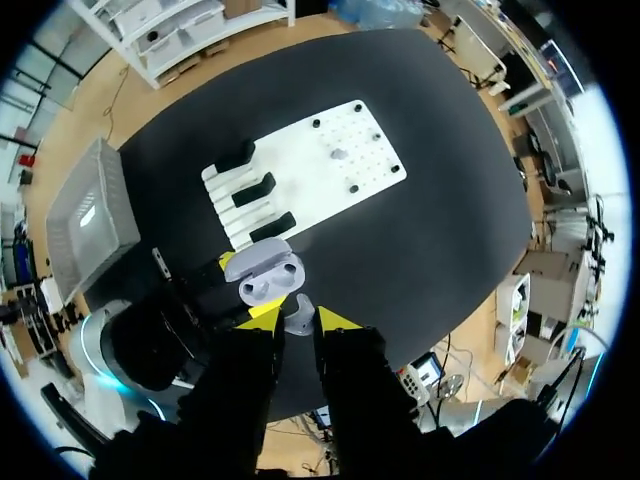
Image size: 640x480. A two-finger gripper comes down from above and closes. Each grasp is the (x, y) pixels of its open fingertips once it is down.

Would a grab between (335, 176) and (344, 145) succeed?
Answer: Yes

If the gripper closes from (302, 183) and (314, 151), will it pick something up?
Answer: No

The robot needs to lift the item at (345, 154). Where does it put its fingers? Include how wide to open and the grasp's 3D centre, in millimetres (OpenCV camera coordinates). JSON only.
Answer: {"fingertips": [[327, 152], [348, 165]], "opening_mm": 37, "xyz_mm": [46, -111, 301]}

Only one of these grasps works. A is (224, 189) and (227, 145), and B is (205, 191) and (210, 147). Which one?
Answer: A

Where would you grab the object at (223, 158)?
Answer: [[232, 149], [244, 173]]

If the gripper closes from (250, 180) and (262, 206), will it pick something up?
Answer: Yes

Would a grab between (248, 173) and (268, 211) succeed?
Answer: Yes

